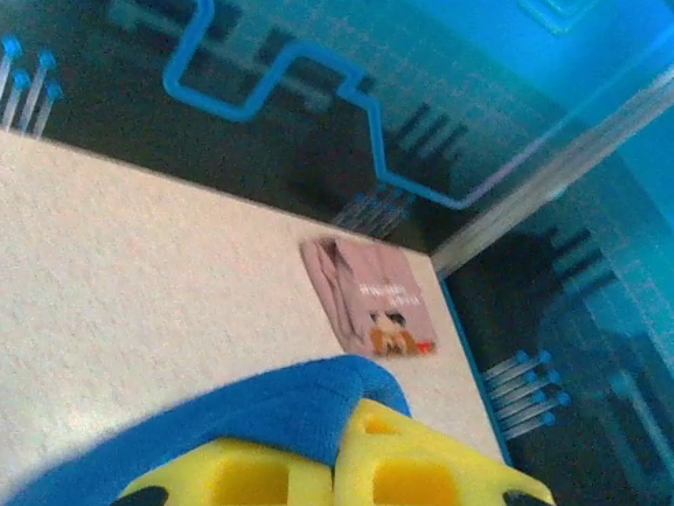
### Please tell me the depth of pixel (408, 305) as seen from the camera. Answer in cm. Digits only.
94.1

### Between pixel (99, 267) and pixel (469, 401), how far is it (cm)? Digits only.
64.4

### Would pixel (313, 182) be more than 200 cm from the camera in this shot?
no

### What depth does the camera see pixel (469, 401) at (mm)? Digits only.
936

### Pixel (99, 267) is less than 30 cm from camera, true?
no

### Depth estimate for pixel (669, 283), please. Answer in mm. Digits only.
783

